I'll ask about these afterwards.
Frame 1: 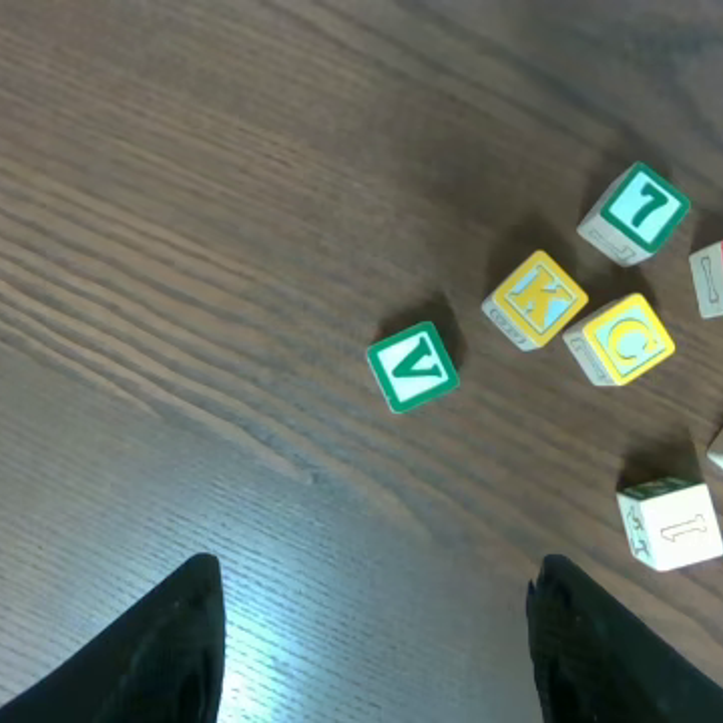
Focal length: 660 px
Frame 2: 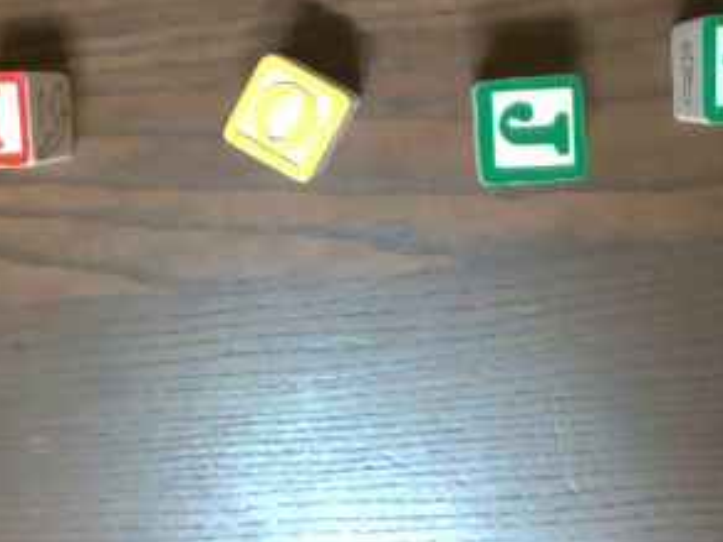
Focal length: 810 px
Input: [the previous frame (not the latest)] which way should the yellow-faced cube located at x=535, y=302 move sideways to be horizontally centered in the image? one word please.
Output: left
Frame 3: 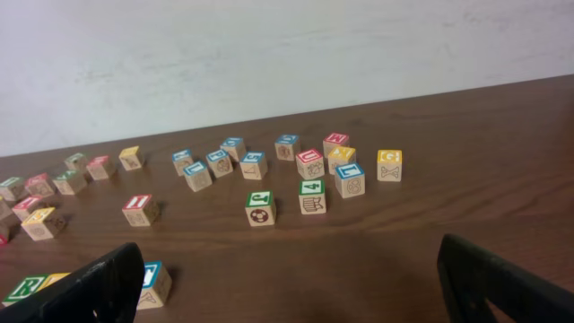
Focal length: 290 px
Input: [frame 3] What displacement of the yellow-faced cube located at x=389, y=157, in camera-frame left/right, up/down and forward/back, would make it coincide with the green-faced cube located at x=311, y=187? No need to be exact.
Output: left 11 centimeters; down 4 centimeters; back 3 centimeters
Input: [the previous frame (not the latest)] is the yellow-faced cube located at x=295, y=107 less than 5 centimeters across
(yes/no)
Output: yes
